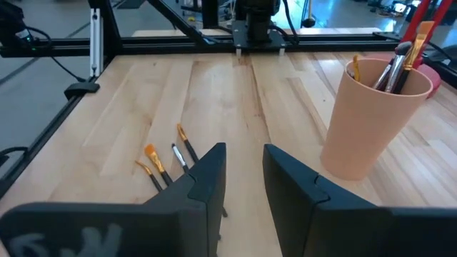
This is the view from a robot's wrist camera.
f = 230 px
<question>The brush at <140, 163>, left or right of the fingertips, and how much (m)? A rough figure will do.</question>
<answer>About 0.13 m left.</answer>
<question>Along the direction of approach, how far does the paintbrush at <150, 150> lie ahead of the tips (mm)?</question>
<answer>Approx. 196 mm.</answer>
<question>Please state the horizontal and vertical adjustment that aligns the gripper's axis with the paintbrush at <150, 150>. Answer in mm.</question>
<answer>Shift 118 mm left and 85 mm down.</answer>
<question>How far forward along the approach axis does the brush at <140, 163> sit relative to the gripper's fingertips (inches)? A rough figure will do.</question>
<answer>Approx. 7 in.</answer>
